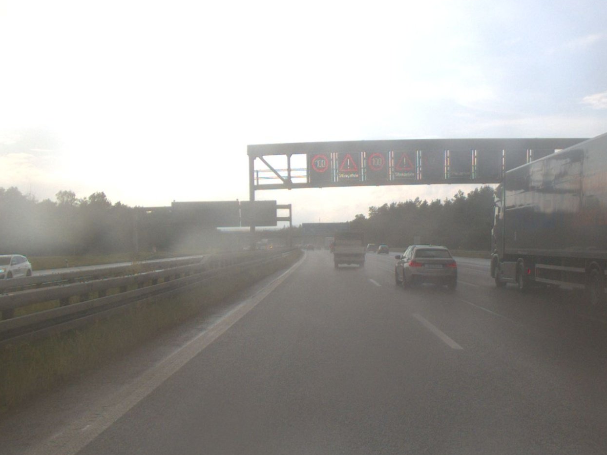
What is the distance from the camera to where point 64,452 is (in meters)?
5.88

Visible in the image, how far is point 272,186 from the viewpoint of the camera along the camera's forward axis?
53.8 m

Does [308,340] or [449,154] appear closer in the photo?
[308,340]

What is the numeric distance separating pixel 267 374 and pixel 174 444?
318 centimetres

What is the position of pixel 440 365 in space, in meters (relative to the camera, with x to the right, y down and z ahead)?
(1.72, 1.65, 9.77)

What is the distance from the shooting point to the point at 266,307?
61.4 feet

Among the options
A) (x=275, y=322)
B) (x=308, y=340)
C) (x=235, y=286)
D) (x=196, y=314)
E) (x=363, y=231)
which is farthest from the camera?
(x=363, y=231)

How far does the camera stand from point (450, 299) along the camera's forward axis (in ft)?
82.7

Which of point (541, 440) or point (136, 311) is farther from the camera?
point (136, 311)

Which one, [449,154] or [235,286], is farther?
[449,154]

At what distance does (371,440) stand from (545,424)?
1544mm

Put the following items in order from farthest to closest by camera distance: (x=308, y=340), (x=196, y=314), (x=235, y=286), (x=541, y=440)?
1. (x=235, y=286)
2. (x=196, y=314)
3. (x=308, y=340)
4. (x=541, y=440)

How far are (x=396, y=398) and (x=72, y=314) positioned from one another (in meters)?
4.93

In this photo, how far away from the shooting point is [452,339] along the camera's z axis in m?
12.6

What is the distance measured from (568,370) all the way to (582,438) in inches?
136

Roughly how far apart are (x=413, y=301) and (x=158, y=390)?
17769mm

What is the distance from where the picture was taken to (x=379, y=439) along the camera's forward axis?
6.08 meters

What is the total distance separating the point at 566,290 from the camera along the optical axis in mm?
23784

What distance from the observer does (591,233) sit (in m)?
19.1

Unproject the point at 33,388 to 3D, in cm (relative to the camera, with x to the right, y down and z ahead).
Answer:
(-262, 150, 782)

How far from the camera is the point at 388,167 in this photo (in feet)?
175

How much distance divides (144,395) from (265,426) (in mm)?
1922

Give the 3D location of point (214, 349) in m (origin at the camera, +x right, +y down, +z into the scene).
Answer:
(-1.27, 1.66, 11.32)
